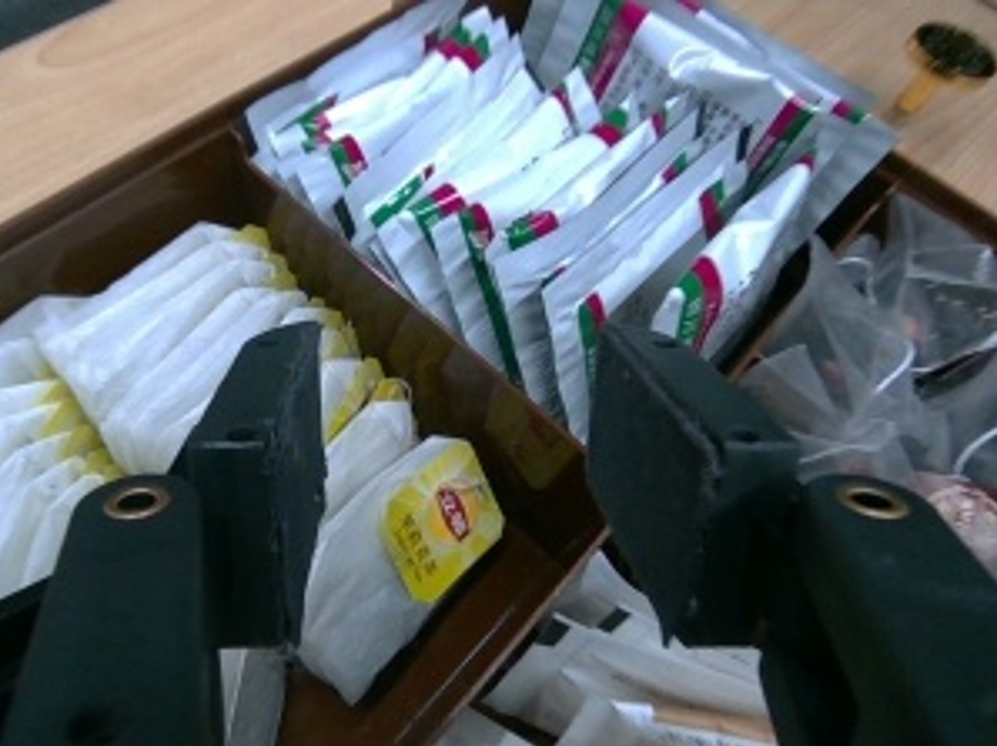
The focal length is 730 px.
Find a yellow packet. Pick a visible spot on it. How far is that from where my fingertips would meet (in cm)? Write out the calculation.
Where the fingertips would meet: pixel (474, 443), depth ≈ 11.2 cm
Yellow packet: pixel (439, 526), depth ≈ 16.4 cm
Forward = object depth - fingertip depth = 16.4 - 11.2 = 5.2 cm
Right of the fingertips ≈ -0.3 cm
Down from the fingertips ≈ 2.2 cm
Straight-line distance = √(forward² + right² + down²) = √(5.2² + (-0.3)² + 2.2²) = 5.7 cm
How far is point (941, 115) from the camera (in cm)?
30.7
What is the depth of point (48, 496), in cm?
14.5
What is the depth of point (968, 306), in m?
0.174
